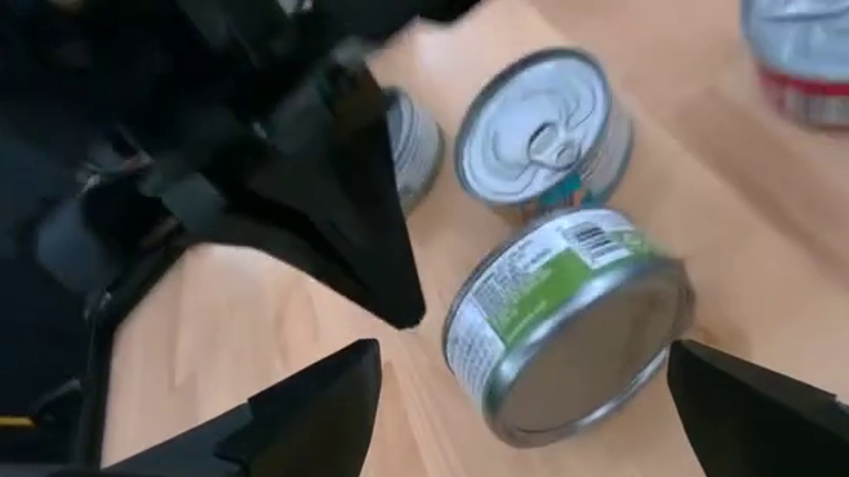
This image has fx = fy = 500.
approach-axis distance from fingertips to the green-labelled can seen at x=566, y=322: 2.8cm
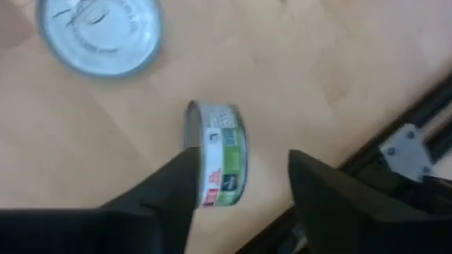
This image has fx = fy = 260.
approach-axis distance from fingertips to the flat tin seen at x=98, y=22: 10.2cm
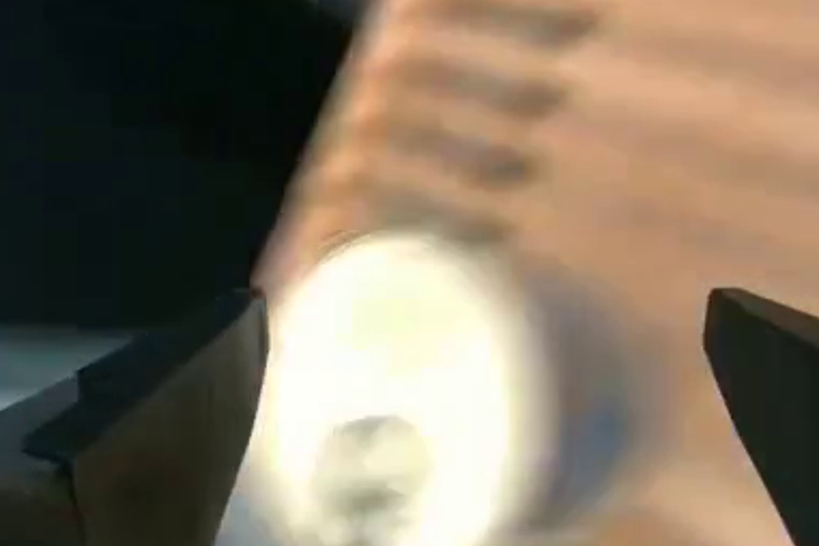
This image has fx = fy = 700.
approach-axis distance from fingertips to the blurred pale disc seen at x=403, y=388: 2.7cm
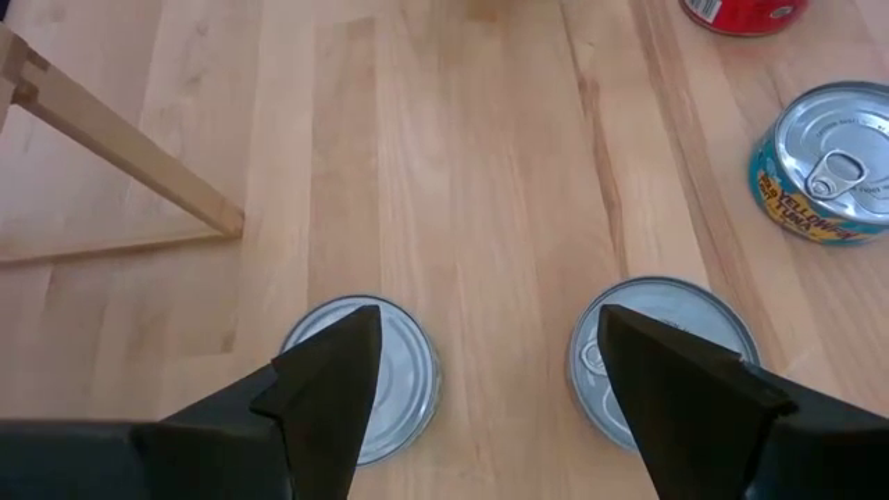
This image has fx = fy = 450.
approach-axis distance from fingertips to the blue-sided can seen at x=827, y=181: 13.3cm
